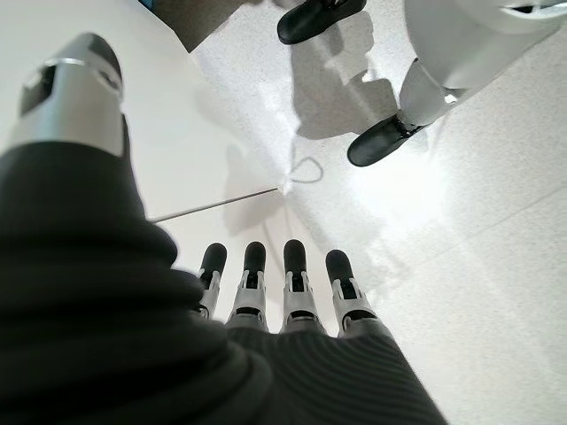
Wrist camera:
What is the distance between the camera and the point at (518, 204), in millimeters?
535 millimeters
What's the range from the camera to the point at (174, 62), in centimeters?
41.3 centimeters
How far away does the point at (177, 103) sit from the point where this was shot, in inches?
13.0 inches
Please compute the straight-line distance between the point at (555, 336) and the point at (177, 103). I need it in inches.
29.9 inches
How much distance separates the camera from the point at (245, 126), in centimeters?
61.5 centimeters
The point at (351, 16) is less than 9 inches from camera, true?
nope
